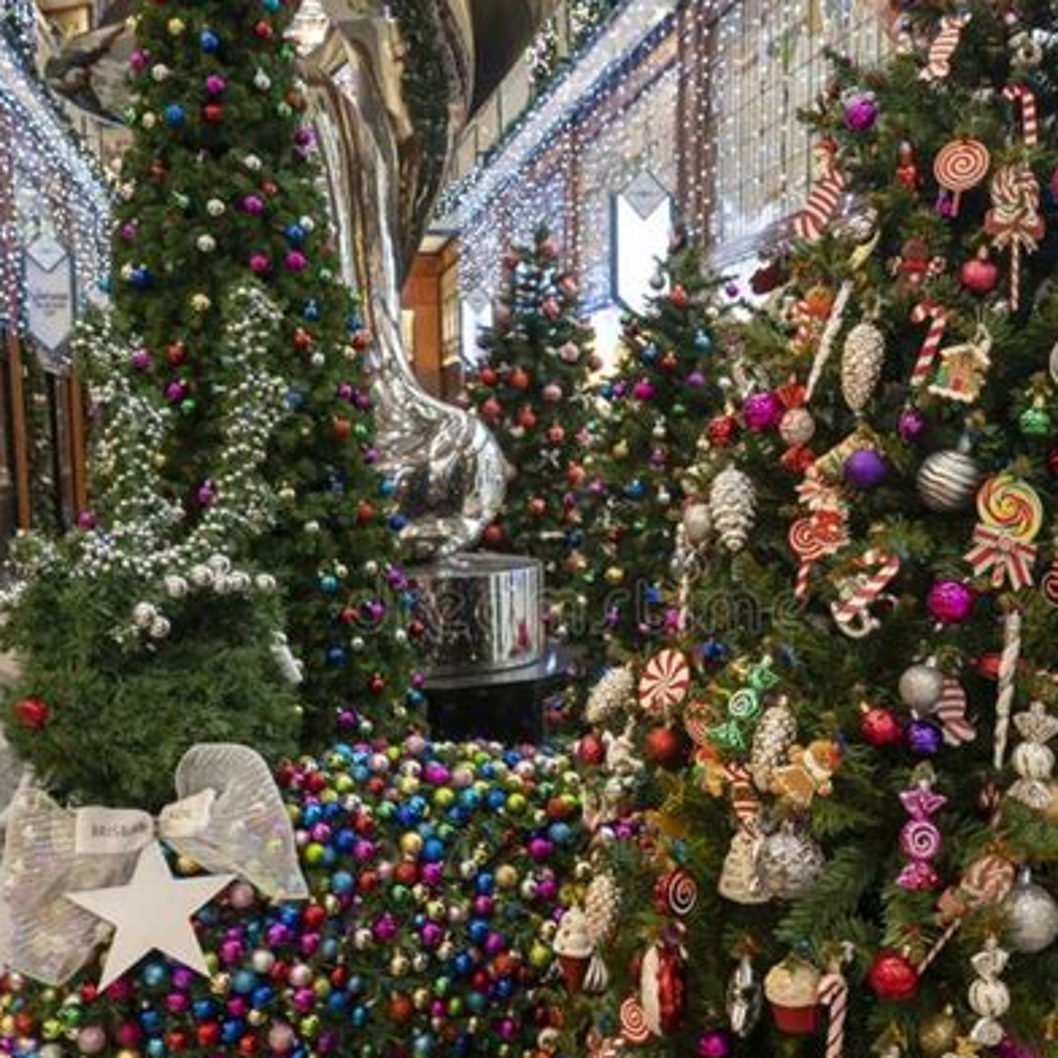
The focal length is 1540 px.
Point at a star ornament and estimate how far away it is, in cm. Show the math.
Pixel: (152, 916)
Edge pixels: (101, 970), (230, 875)
Size in the image = sqrt((230 - 101)^2 + (970 - 875)^2) = 160 px
Physical size ≈ 21.6 cm
Depth = focal length * physical size / size in the image = 1540 * 21.6 / 160 = 207.9 cm
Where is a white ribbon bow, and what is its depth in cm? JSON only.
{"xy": [114, 846], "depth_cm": 207.6}
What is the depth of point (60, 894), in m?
2.065
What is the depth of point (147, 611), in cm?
211.0
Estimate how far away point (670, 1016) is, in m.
1.669
